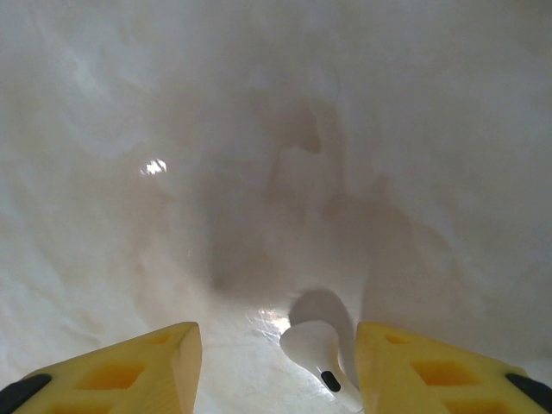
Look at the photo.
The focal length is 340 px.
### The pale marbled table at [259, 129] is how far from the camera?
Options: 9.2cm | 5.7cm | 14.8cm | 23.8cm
9.2cm

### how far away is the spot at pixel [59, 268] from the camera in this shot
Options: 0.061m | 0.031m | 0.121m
0.121m

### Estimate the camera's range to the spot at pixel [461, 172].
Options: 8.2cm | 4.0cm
8.2cm

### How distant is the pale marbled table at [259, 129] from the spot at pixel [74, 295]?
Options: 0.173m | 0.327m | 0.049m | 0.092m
0.092m

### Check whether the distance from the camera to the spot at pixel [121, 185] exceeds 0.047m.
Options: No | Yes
Yes

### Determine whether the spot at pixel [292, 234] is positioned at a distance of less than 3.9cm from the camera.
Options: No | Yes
No

